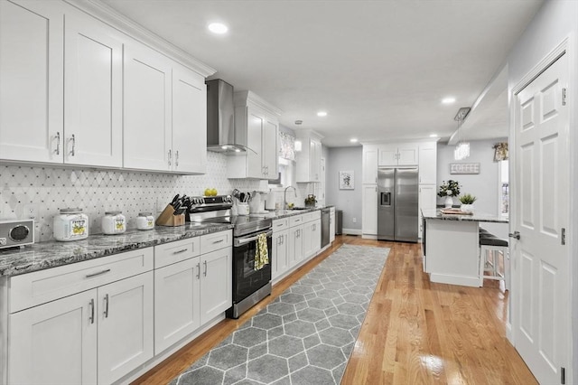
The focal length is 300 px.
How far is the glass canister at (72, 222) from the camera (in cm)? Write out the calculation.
Opposite edges: (52, 224), (88, 224)
Real span ≈ 23.5 cm
Apparent span = 88 - 52 = 36 px
Depth = focal length × real span / apparent span = 300 × 23.5 / 36 = 195.8 cm
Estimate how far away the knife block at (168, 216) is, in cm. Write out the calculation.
Opposite edges: (155, 221), (185, 221)
Real span ≈ 27.6 cm
Apparent span = 185 - 155 = 30 px
Depth = focal length × real span / apparent span = 300 × 27.6 / 30 = 276.0 cm
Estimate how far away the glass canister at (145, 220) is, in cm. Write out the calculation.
Opposite edges: (135, 221), (154, 221)
Real span ≈ 15.9 cm
Apparent span = 154 - 135 = 19 px
Depth = focal length × real span / apparent span = 300 × 15.9 / 19 = 251.1 cm
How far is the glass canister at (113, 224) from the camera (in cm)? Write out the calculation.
Opposite edges: (101, 222), (126, 222)
Real span ≈ 18.9 cm
Apparent span = 126 - 101 = 25 px
Depth = focal length × real span / apparent span = 300 × 18.9 / 25 = 226.8 cm
